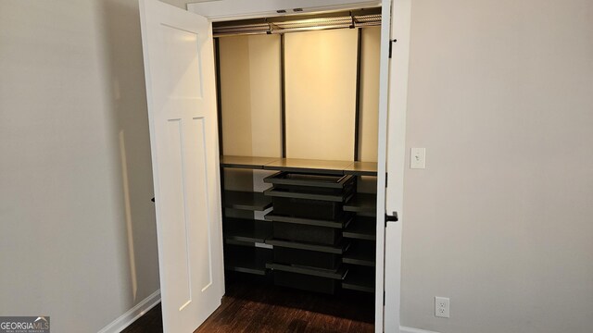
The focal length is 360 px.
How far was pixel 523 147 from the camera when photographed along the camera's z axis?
68.3 inches

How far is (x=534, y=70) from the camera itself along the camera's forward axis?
1675 mm

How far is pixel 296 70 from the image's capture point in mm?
2826

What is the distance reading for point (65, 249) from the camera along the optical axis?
179 centimetres

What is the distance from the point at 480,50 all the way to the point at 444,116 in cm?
34

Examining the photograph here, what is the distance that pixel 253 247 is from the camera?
3.11 m

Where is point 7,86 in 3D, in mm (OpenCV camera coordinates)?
(-1216, -338, 1521)

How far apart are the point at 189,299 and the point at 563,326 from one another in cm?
198

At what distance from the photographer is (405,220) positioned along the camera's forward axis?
195 cm

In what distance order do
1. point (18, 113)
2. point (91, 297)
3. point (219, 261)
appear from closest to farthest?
point (18, 113), point (91, 297), point (219, 261)

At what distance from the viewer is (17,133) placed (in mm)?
1563

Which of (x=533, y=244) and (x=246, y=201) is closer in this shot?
(x=533, y=244)

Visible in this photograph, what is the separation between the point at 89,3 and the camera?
1866 mm

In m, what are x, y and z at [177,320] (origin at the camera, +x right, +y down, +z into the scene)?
(-0.66, 0.85, 2.00)

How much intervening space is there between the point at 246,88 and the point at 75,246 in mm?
1732

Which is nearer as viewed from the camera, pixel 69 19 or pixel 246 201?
pixel 69 19

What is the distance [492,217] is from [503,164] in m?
0.28

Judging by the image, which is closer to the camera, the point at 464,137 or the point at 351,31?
the point at 464,137

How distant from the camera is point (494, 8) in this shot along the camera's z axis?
169cm

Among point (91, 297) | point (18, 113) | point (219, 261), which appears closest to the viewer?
point (18, 113)

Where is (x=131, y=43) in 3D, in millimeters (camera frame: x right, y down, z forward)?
(-982, -729, 2145)

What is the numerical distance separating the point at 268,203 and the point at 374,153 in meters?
0.88

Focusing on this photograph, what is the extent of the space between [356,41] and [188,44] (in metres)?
1.23
